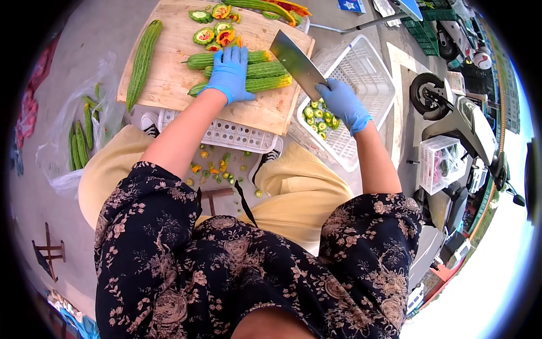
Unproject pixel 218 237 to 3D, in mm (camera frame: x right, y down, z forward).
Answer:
(-114, 114, 329)

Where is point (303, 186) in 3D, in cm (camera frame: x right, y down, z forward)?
(8.3, 1.4, 50.1)

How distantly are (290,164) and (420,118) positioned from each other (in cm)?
154.2

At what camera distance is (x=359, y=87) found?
83.7 cm

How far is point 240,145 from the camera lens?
1.601ft

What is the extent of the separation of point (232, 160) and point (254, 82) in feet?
1.62

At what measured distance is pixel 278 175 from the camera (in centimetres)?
66.6

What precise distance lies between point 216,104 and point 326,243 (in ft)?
1.08

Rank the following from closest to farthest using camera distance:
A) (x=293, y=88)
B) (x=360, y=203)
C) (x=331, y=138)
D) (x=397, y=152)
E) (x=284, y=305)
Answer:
(x=284, y=305) → (x=360, y=203) → (x=293, y=88) → (x=331, y=138) → (x=397, y=152)

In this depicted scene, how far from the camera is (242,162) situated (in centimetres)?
82.5

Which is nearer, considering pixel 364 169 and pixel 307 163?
pixel 364 169

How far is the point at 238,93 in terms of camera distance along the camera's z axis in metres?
0.33

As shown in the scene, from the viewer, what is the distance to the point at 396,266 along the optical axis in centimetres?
18.8

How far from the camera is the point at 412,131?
4.019ft

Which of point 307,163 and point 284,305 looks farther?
point 307,163

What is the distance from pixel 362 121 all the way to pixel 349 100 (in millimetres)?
47

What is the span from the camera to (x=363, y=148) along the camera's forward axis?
29.1 centimetres

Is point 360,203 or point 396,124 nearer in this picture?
point 360,203

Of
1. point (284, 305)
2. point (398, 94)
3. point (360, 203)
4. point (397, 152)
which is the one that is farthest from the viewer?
point (397, 152)

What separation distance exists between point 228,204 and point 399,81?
5.155ft

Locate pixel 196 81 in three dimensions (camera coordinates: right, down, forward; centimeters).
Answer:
(-19.8, -25.2, 35.0)

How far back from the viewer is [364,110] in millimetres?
265

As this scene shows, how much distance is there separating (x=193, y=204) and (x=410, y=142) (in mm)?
1805
